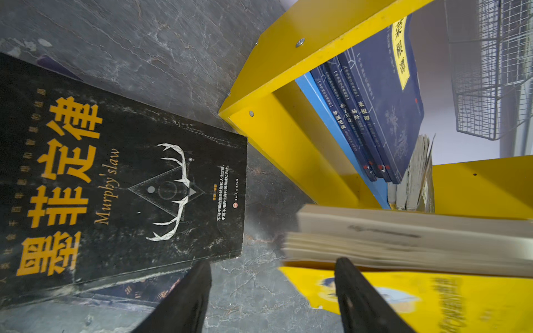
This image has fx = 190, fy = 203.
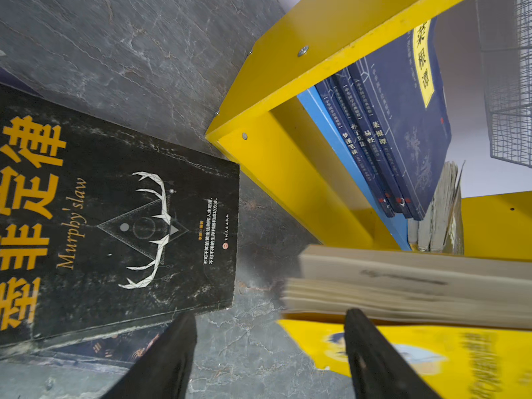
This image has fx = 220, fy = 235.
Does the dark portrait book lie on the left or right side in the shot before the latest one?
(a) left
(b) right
a
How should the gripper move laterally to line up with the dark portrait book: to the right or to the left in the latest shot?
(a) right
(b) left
b
